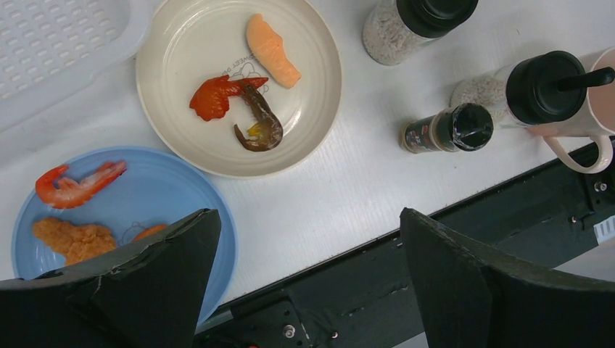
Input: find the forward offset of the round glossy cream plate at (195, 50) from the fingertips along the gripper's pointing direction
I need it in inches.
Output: 8.6
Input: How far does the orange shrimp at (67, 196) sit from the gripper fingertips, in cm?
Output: 26.5
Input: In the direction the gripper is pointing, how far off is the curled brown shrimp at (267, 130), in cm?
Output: 16.5
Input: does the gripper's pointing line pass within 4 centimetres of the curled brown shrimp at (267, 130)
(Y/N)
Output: N
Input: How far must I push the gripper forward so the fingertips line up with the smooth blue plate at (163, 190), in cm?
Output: 11.3
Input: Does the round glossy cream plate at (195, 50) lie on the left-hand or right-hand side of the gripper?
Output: left
